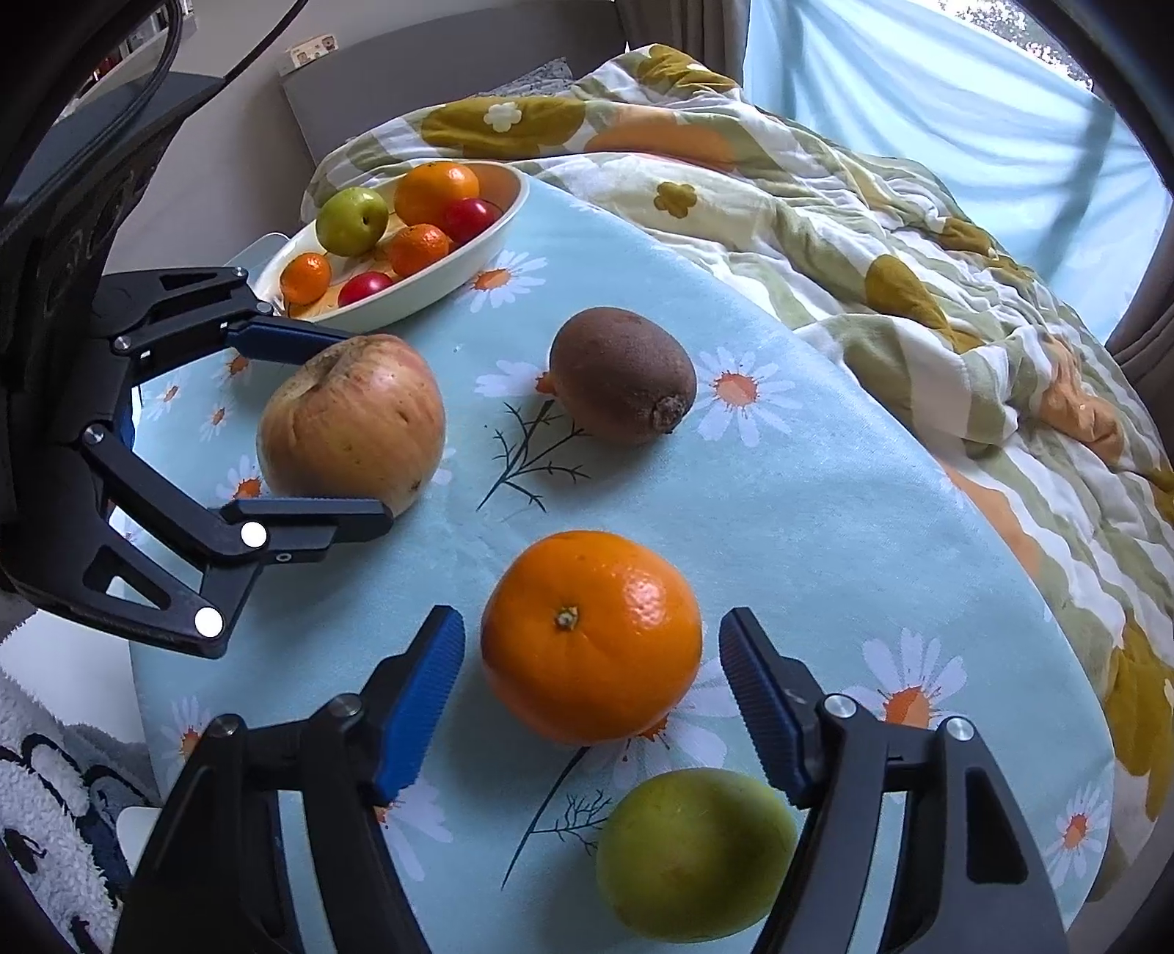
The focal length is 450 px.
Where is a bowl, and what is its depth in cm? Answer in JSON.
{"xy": [503, 187], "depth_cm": 24.7}
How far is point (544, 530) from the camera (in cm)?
16.0
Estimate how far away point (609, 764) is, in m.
0.12
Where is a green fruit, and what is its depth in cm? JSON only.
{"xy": [352, 220], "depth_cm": 23.0}
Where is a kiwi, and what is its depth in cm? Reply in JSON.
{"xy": [625, 379], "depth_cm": 14.9}
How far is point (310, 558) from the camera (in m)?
0.11
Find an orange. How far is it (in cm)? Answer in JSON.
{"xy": [593, 624], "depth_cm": 9.8}
